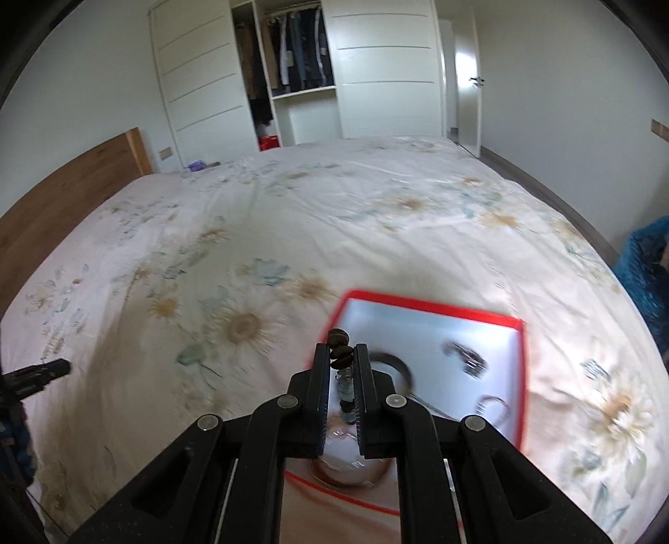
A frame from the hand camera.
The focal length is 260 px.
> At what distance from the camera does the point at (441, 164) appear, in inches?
26.3 in
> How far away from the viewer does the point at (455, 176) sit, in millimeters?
570 mm
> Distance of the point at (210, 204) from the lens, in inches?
27.7 in
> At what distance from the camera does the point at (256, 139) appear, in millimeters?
1789 mm
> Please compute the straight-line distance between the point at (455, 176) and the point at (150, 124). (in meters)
2.272 m
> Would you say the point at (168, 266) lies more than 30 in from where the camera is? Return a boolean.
false
